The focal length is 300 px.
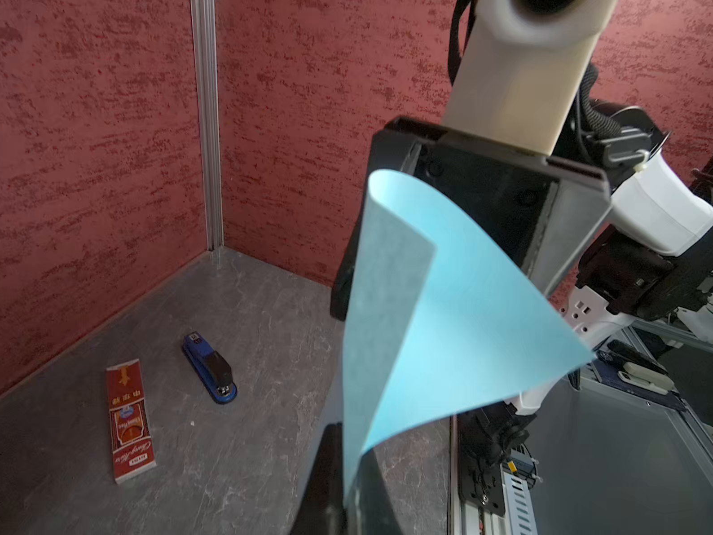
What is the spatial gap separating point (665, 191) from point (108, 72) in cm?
77.6

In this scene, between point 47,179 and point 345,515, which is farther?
point 47,179

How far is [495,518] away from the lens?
1.589 feet

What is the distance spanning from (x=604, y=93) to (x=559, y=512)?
674mm

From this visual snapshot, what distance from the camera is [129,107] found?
548 millimetres

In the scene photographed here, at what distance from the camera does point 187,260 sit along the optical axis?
0.83 metres

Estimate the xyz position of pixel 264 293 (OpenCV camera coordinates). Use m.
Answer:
(-0.240, 0.064, 0.780)

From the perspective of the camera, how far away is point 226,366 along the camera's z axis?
1.728ft

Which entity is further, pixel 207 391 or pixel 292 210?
pixel 292 210

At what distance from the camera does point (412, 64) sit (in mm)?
599

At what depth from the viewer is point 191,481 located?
432 millimetres

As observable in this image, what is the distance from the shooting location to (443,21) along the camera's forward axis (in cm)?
55.7

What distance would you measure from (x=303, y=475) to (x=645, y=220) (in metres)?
0.53

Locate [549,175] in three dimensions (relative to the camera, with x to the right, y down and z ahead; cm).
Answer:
(7.5, -3.4, 12.1)

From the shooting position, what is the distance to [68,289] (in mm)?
539

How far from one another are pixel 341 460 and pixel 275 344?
61.8cm

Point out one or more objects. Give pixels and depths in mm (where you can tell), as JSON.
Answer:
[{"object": "blue stapler", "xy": [211, 369], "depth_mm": 524}, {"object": "red packet", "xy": [128, 418], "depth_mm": 462}, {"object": "sheet", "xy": [453, 325]}]

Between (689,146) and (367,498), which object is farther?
(689,146)
